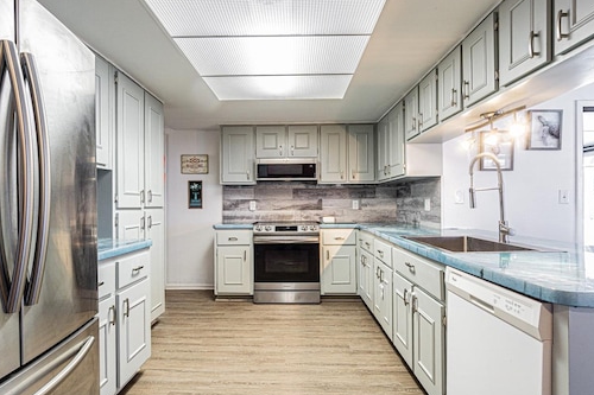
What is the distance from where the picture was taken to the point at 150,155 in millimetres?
3160

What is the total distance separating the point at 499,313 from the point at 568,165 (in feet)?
8.24

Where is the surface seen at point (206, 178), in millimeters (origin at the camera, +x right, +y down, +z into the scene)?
(-1202, -246, 4728)

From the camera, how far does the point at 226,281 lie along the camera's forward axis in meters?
4.13

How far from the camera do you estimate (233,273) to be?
13.5 ft

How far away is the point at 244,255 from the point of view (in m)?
4.15

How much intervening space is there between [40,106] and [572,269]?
5.56 ft

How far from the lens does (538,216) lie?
121 inches

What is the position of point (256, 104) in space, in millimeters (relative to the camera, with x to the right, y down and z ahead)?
(-410, -908, 3578)

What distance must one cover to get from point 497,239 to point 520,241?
0.19 meters

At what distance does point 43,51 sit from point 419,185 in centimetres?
353

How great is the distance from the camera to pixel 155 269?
10.4ft

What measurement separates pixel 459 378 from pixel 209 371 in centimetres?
156

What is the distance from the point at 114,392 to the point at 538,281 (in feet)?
6.63

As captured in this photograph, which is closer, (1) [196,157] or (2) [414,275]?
(2) [414,275]

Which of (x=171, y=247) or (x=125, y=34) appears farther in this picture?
(x=171, y=247)

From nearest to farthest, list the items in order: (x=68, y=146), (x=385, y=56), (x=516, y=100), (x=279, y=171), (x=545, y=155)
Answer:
(x=68, y=146) < (x=516, y=100) < (x=385, y=56) < (x=545, y=155) < (x=279, y=171)

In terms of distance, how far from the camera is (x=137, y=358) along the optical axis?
2.14 meters

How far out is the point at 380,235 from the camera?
9.88ft

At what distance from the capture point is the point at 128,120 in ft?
9.10

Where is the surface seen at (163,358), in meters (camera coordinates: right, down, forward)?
(-0.97, 1.17, 2.55)

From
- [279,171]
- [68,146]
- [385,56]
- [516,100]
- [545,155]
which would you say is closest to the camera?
[68,146]

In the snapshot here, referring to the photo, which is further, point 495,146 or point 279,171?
point 279,171
